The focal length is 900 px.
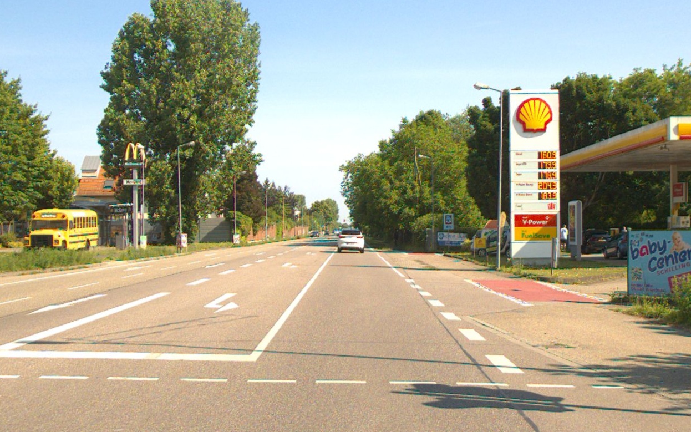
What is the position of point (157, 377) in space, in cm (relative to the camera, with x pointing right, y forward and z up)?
(-193, 920, -158)

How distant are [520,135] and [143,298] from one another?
71.7 feet

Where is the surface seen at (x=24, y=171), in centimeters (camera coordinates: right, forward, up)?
(-1526, 4290, 202)

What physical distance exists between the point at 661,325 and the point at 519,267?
17.9 metres

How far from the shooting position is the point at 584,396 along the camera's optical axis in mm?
8517

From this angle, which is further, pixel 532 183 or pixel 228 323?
pixel 532 183

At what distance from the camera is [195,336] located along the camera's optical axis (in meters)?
12.7

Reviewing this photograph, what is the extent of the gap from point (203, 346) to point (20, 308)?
26.9 ft

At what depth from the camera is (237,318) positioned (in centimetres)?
1544

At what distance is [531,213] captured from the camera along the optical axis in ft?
122

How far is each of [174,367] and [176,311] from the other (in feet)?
21.7

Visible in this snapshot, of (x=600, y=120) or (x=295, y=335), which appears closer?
(x=295, y=335)

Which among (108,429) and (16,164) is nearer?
(108,429)

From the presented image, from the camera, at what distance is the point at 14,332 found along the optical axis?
43.8ft

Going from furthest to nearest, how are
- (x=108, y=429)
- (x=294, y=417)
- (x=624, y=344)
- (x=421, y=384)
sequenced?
(x=624, y=344) > (x=421, y=384) > (x=294, y=417) > (x=108, y=429)

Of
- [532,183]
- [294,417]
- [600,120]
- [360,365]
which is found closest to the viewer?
[294,417]

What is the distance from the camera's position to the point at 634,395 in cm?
849

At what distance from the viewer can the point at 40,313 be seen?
16.5 m

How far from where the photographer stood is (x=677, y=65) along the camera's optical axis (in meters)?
70.6

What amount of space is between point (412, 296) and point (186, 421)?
1373cm

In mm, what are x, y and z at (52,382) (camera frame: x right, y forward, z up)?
(-2869, 8825, -1556)

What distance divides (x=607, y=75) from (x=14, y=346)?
70253 millimetres

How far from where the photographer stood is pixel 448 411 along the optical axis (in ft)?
24.9
